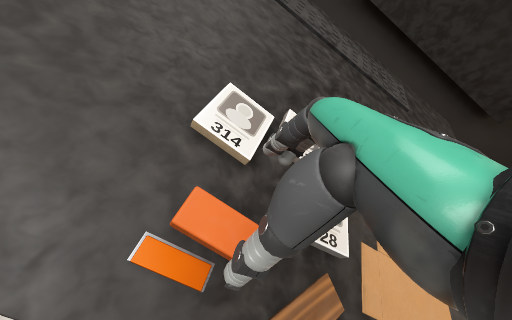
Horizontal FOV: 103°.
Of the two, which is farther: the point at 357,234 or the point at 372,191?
the point at 357,234

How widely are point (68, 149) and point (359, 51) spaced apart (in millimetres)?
1186

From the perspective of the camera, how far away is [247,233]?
29.6 centimetres

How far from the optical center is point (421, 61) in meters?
1.448

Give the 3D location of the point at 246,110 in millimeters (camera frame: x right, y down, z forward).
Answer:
(-19, -100, 416)

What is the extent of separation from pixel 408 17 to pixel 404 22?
28 millimetres

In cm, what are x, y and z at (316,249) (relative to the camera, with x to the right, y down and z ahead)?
(11.0, 16.2, 37.2)

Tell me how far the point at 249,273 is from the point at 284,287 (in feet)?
0.679

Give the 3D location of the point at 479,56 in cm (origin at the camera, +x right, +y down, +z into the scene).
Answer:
(137.1, -63.5, 125.9)

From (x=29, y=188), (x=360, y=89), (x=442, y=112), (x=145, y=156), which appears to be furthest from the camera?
(x=442, y=112)

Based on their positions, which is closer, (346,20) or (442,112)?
(346,20)

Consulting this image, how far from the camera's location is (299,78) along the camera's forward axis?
2.061ft

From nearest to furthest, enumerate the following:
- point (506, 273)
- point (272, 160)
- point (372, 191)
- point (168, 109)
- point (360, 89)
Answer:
point (506, 273)
point (372, 191)
point (168, 109)
point (272, 160)
point (360, 89)

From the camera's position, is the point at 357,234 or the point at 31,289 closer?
the point at 31,289

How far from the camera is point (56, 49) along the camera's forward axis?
30.8cm

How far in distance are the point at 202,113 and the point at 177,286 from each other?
0.850 ft

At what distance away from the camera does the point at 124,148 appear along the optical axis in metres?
0.291

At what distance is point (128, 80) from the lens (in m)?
0.343

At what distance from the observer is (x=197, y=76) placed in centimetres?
42.4

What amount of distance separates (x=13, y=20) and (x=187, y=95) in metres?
0.253

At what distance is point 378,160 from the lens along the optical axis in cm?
7.7

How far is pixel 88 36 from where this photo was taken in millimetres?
344

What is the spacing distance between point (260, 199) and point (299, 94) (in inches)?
14.16
